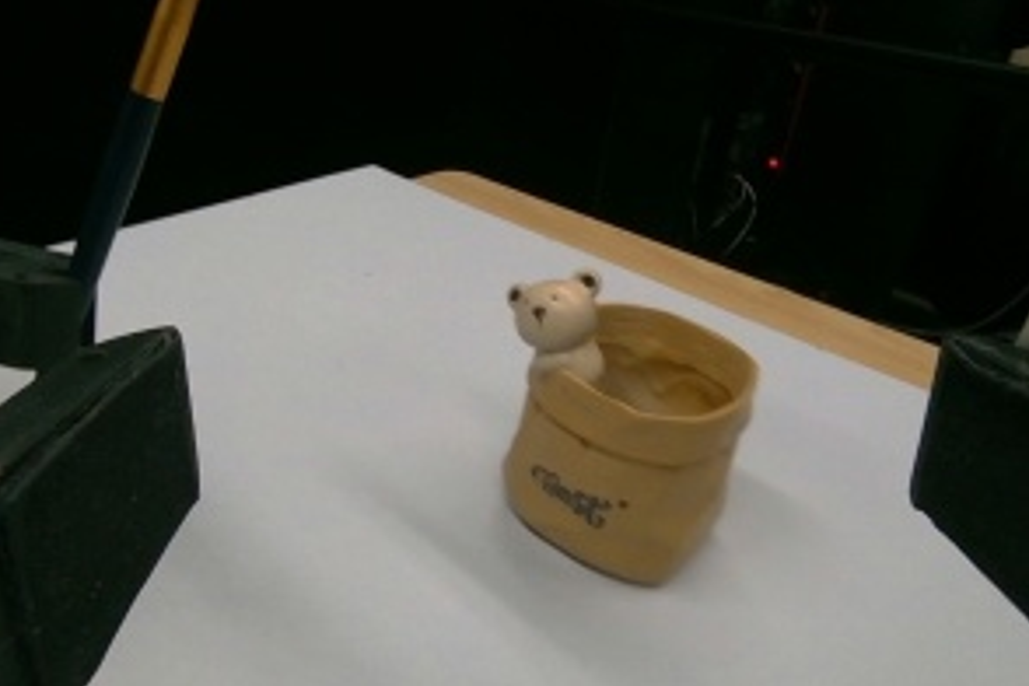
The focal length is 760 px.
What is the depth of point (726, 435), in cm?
24.7
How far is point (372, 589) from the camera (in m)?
0.268
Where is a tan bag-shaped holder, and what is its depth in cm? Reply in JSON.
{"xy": [628, 439], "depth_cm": 24.4}
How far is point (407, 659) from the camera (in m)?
0.245
